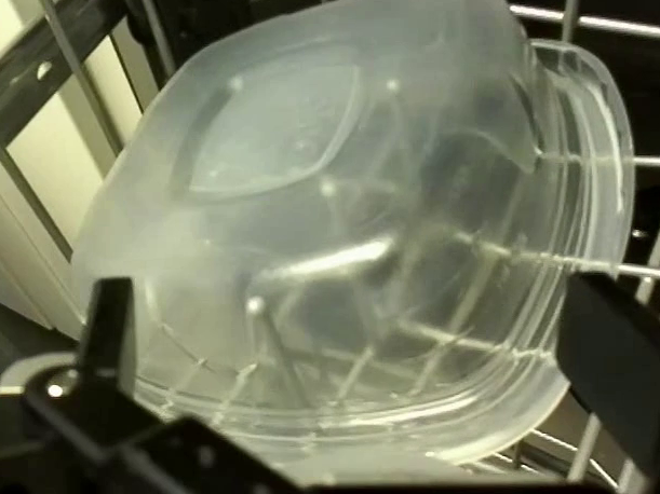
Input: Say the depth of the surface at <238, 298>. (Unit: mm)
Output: 212 millimeters.
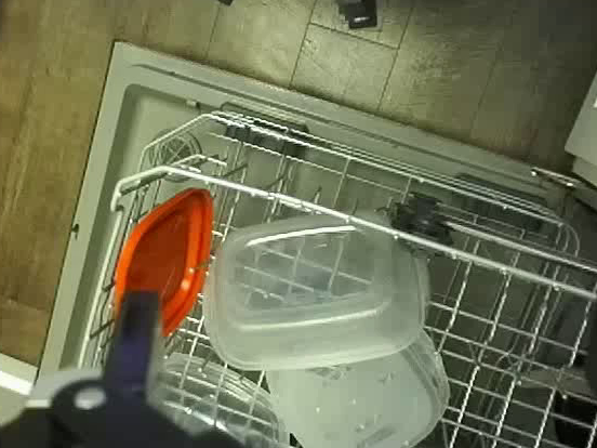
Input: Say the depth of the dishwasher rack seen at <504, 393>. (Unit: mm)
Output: 840 millimeters.
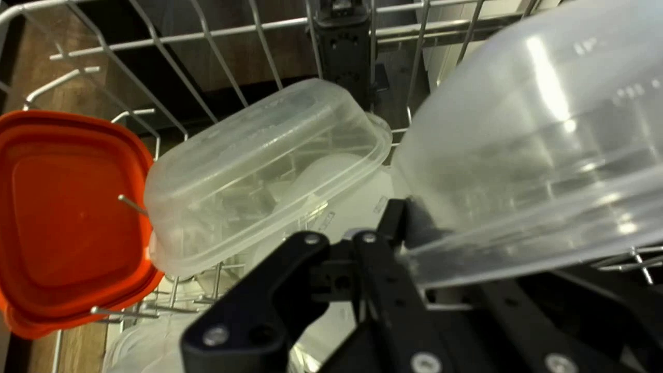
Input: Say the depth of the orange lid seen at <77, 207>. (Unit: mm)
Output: 315 millimeters.
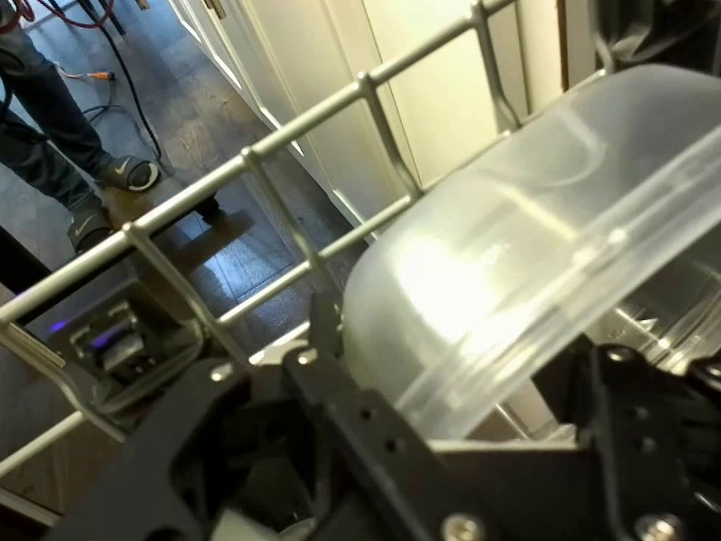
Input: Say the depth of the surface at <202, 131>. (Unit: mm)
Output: 1687 millimeters.
